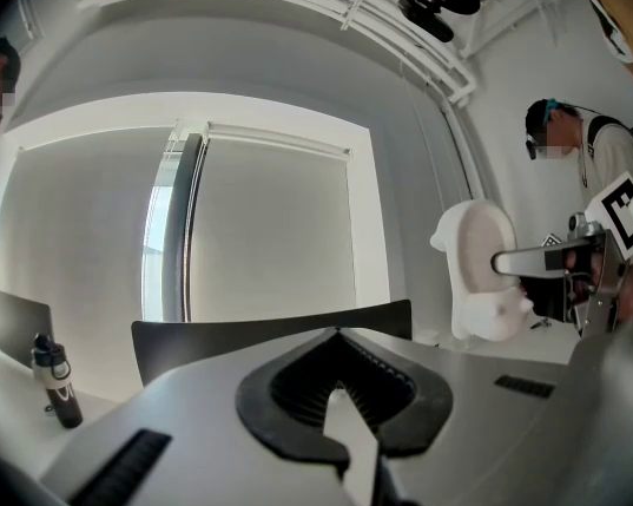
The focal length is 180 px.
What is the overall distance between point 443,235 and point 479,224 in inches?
1.63

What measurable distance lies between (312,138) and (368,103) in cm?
42.1

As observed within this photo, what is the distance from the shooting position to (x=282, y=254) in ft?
2.417

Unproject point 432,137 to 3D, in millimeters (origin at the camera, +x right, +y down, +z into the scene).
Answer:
(861, -886, 1031)

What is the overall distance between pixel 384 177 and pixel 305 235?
0.435 m

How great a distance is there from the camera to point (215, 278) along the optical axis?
63.9 centimetres

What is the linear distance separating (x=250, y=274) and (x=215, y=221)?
25.1 cm

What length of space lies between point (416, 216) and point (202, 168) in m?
1.012

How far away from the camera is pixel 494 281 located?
143 millimetres

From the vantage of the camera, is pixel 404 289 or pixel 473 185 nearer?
pixel 404 289

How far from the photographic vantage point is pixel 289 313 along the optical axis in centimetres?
71.6

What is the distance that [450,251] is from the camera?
0.525ft

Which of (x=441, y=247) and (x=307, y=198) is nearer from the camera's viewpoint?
(x=441, y=247)

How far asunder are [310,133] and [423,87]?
63.54 inches

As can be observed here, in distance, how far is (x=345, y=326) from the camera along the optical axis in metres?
0.475

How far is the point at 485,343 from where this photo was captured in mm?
524

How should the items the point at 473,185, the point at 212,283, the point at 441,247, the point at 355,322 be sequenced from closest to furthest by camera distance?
the point at 441,247 → the point at 355,322 → the point at 212,283 → the point at 473,185

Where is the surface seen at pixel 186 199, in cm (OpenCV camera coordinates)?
(-52.4, -20.5, 62.7)

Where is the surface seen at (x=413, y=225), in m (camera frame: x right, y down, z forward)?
(0.461, -0.129, 0.770)

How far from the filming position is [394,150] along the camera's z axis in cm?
80.8

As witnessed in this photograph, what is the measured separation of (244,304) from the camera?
2.173ft

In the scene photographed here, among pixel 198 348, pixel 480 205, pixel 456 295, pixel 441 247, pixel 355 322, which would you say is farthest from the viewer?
pixel 355 322

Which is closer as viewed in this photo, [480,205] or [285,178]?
[480,205]
